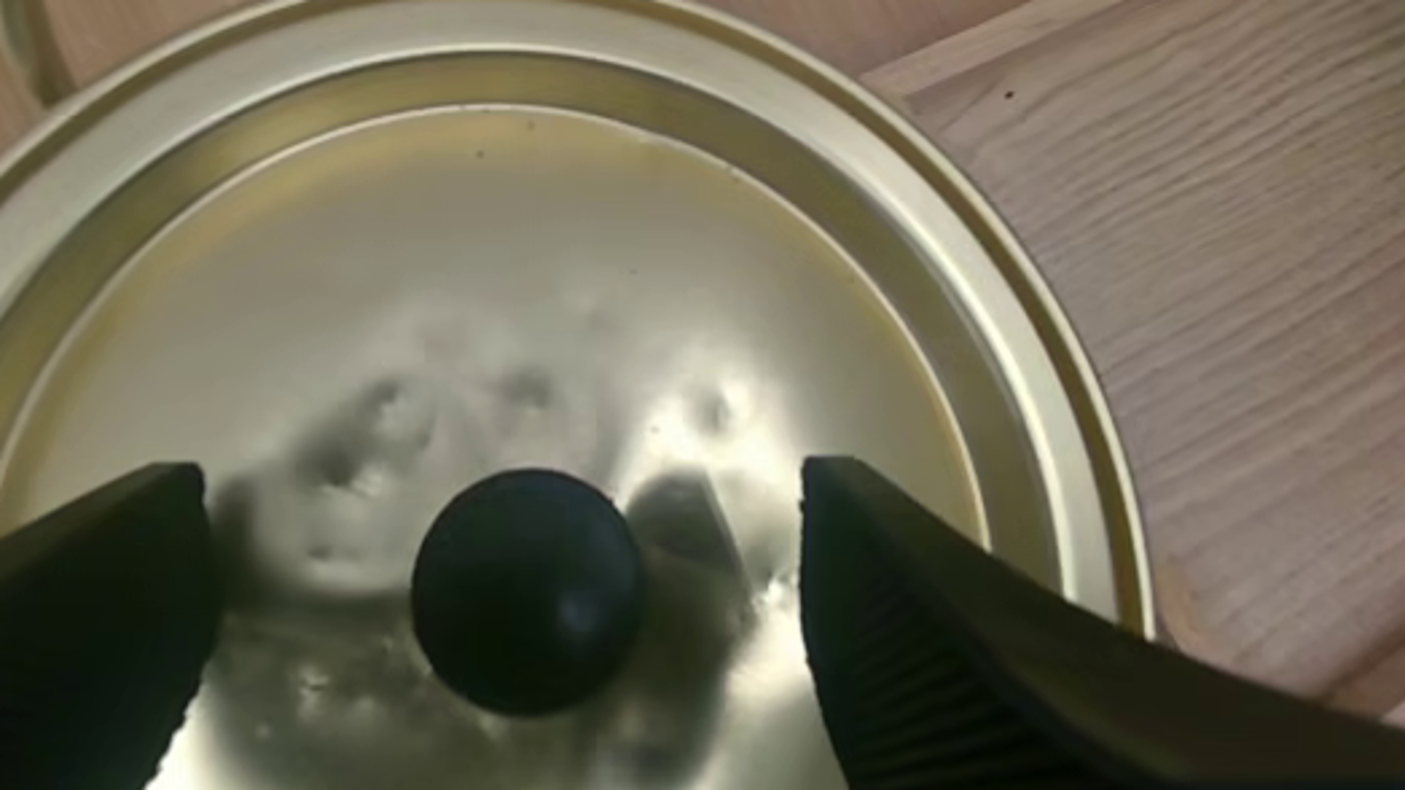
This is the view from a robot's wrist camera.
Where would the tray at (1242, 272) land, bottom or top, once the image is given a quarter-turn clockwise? Bottom
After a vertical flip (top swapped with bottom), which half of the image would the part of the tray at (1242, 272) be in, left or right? Right
